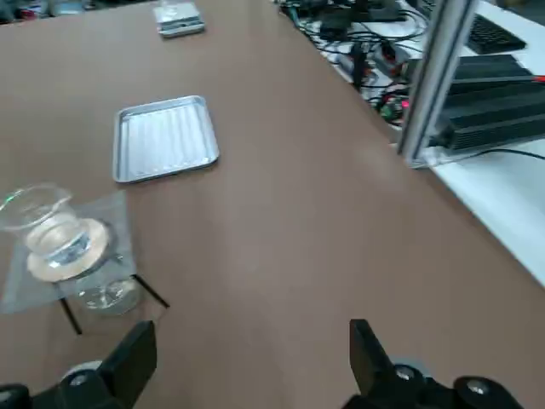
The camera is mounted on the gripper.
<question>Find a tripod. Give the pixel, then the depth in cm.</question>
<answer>(71, 315), 41.0 centimetres</answer>
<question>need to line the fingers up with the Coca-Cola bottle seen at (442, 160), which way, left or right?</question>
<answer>I can't find the Coca-Cola bottle in this picture.</answer>
